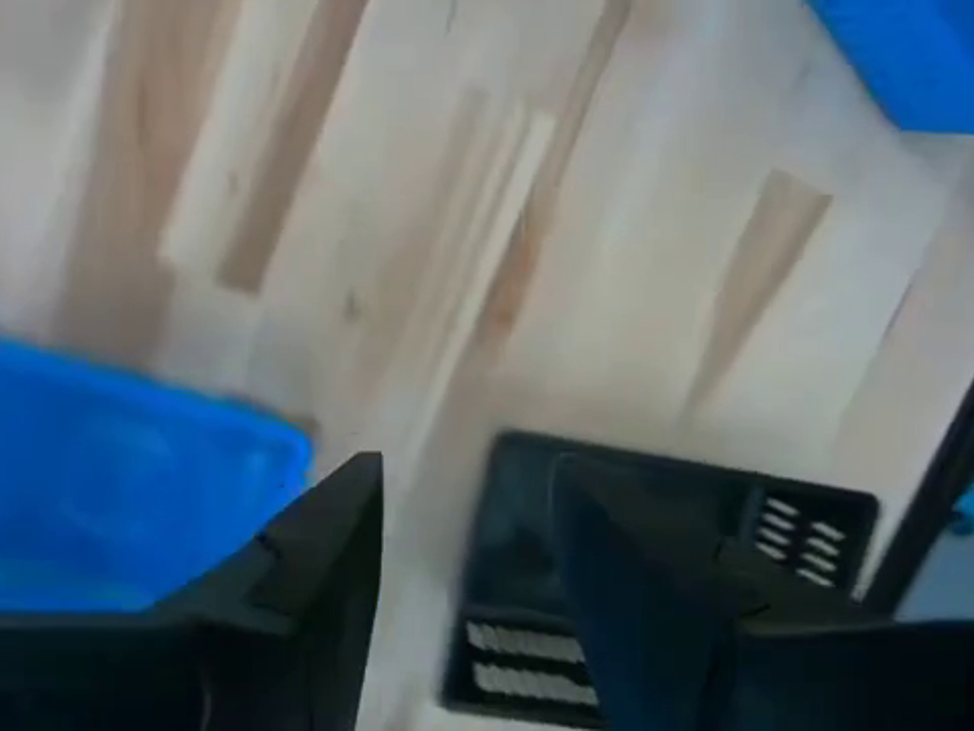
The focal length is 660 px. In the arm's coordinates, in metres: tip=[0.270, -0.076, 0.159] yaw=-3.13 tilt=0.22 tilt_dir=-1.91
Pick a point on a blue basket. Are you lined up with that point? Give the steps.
Blue basket: at (45, 486)
Going straight down, the gripper lands at: (411, 355)
Offset right in the picture ≈ -0.164 m
Offset up in the picture ≈ -0.056 m
Picture right, in the arm's axes = (cos(yaw), sin(yaw)) = (cos(-3.13), sin(-3.13)) = (-1.000, -0.012)
Picture up, in the arm's axes = (-sin(yaw), cos(yaw)) = (0.012, -1.000)
Move = offset right · picture right + offset up · picture up = -0.164 · (-1.000, -0.012) + (-0.056) · (0.012, -1.000) = (0.163, 0.058) m
Target = tip + move = (0.270, -0.076) + (0.163, 0.058) = (0.433, -0.018) m
Distance to move = √(0.163² + 0.058²) = 0.173 m
Lined up (within 0.02 m)? 0.173 ≥ 0.02, so no
